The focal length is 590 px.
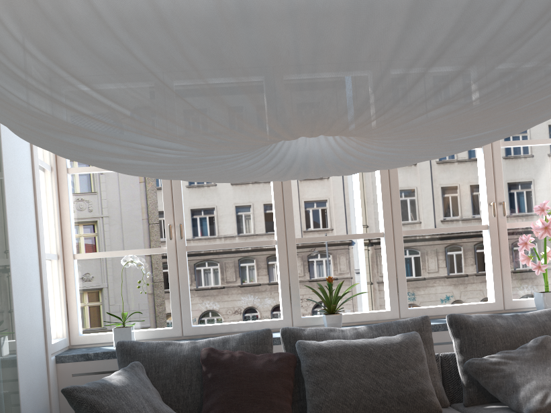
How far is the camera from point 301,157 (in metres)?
1.54

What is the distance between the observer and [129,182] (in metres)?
60.2

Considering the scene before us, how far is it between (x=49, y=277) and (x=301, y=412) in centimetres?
2881

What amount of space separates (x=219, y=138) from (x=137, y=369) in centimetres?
200

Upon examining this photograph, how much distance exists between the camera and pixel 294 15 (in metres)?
0.81

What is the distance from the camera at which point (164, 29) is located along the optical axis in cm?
83

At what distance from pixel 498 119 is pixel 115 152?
2.59ft

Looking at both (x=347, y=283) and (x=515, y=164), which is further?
(x=347, y=283)

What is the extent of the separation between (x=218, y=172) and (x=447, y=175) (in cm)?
5305

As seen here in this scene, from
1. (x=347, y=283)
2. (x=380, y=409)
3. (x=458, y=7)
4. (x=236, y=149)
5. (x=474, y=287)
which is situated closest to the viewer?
(x=458, y=7)

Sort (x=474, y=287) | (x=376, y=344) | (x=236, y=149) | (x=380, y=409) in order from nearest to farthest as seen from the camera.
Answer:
(x=236, y=149), (x=380, y=409), (x=376, y=344), (x=474, y=287)

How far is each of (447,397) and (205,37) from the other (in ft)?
9.31

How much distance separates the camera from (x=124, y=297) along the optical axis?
58.9 m

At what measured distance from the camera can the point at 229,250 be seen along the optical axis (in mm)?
59404

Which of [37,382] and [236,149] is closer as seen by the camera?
[236,149]

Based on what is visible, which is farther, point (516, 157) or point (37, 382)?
point (516, 157)

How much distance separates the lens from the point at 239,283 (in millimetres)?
58731

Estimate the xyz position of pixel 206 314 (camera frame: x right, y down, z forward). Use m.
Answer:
(-6.95, 10.88, 58.75)

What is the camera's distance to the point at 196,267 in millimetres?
59679

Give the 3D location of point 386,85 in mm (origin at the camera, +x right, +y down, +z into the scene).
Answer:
(173, -189, 966)

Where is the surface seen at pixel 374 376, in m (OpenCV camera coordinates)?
(0.49, 0.83, 2.85)

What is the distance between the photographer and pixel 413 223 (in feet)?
174

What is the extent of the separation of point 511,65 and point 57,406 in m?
2.98
